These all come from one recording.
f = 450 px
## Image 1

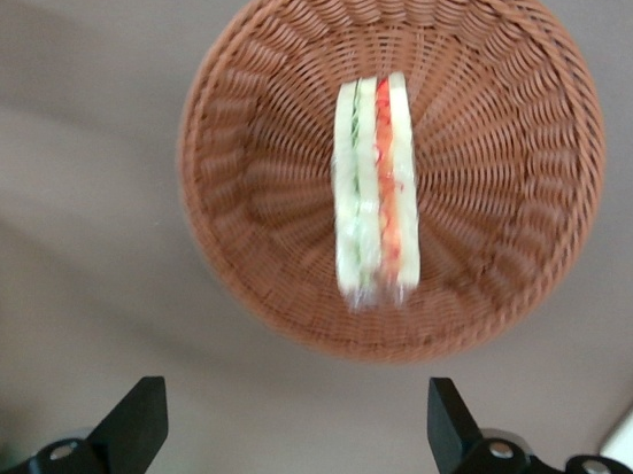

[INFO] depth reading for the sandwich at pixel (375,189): 272 mm.
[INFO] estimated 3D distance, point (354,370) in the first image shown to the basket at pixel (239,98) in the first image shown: 272 mm.
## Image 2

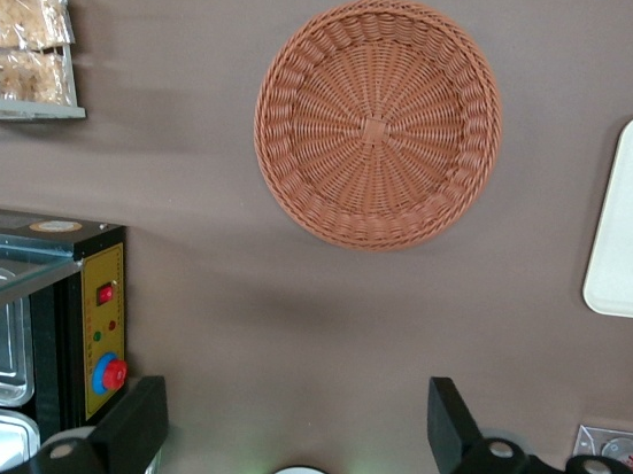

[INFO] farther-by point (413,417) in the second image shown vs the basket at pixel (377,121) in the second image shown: 96 mm.
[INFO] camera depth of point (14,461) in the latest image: 643 mm.
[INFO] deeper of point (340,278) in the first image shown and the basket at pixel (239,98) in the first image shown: The basket at pixel (239,98) in the first image shown.
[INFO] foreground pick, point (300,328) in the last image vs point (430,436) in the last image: Point (430,436) in the last image.
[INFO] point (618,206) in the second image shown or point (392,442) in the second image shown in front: Point (618,206) in the second image shown.
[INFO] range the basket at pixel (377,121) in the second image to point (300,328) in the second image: 314 mm.
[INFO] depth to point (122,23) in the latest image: 593 mm.
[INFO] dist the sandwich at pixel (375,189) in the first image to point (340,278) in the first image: 58 mm.
